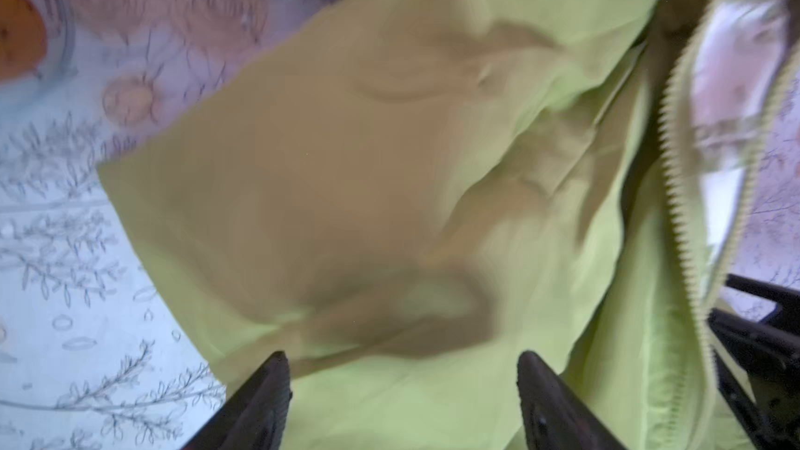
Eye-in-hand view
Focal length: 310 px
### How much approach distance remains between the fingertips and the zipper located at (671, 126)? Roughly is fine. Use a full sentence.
The axial distance from the jaws to the zipper located at (671, 126) is 5 cm.

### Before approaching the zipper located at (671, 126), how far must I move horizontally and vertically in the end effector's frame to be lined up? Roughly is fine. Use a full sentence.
The alignment correction needed for the zipper located at (671, 126) in the tool frame is 10 cm right and 6 cm up.

